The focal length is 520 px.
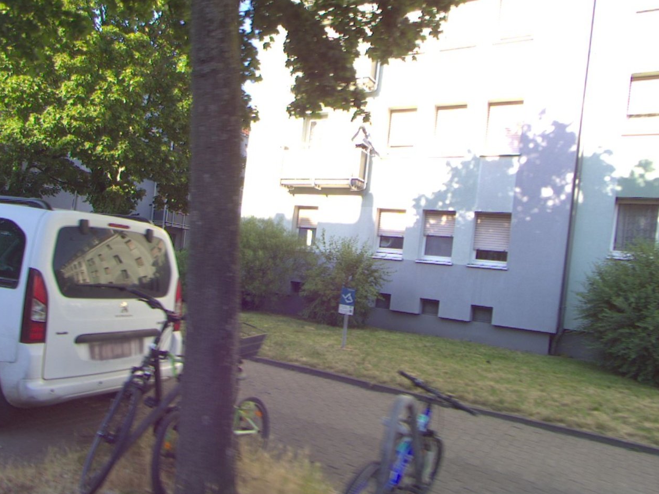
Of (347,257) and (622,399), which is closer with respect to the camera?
(622,399)

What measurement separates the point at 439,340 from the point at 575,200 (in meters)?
4.51

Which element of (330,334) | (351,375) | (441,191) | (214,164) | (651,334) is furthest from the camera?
(441,191)

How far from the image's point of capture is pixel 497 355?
1090 centimetres

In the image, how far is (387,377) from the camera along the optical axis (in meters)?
7.44

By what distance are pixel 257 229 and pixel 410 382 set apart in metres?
8.20

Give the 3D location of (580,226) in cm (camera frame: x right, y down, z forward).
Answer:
(591, -45, 1260)

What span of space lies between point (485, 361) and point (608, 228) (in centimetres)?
504

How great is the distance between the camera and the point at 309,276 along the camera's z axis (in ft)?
46.0

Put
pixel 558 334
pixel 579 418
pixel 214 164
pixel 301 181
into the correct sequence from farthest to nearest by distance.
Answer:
pixel 301 181, pixel 558 334, pixel 579 418, pixel 214 164

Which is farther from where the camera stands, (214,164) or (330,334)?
(330,334)

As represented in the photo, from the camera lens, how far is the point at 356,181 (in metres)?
14.8

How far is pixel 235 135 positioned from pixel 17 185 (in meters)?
23.4

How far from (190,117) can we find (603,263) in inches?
461

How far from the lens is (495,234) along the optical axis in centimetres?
1343

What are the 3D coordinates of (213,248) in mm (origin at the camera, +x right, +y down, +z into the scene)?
(-645, 6, 2869)

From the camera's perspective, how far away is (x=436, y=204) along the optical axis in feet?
45.9

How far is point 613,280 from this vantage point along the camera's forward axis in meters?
10.3

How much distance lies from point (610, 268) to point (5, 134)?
17643 mm

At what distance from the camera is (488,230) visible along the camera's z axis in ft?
44.3

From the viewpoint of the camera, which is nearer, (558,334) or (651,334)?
(651,334)

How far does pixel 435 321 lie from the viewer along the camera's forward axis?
13799 mm

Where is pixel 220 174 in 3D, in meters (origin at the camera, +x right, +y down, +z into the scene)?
(-0.62, -0.39, 2.93)
